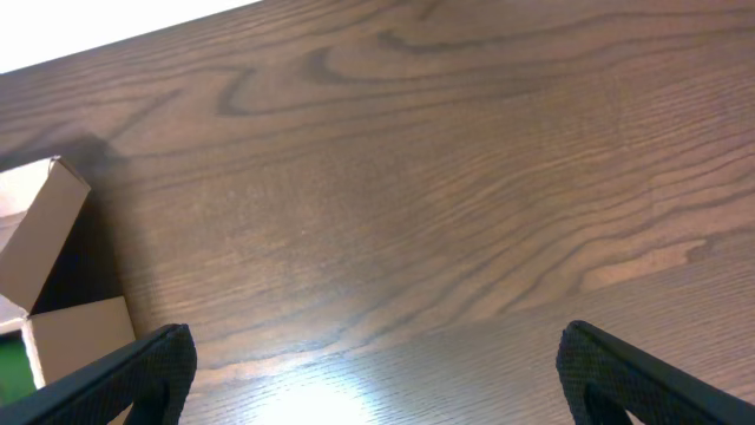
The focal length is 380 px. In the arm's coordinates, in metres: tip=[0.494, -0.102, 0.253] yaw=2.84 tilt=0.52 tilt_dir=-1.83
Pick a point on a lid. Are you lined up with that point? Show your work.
Lid: at (43, 188)
Spot straight below the gripper: (381, 275)
Offset right in the picture ≈ -0.275 m
Offset up in the picture ≈ 0.070 m
Picture right, in the arm's axes = (cos(yaw), sin(yaw)) = (cos(2.84), sin(2.84)) = (-0.955, 0.297)
Picture up, in the arm's axes = (-sin(yaw), cos(yaw)) = (-0.297, -0.955)
Move = offset right × picture right + offset up × picture up = -0.275 × (-0.955, 0.297) + 0.070 × (-0.297, -0.955) = (0.242, -0.149) m
Target = tip + move = (0.494, -0.102) + (0.242, -0.149) = (0.736, -0.251) m
Length of the move = √(0.242² + (-0.149)²) = 0.284 m
Lined up (within 0.02 m)? 0.284 ≥ 0.02, so no
